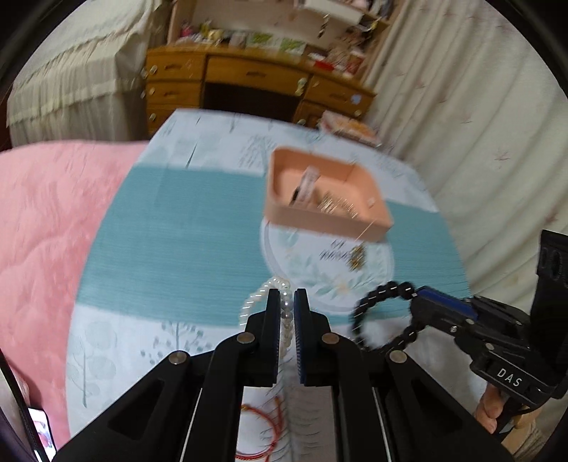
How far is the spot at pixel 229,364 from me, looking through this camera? About 6.5 cm.
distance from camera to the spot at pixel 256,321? About 9.5 cm.
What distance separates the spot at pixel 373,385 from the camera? About 6.4 cm.
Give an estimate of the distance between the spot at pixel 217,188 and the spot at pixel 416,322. About 29.3 cm.
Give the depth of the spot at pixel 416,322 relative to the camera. About 14.0 cm.
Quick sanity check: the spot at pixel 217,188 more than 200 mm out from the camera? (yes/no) Yes.
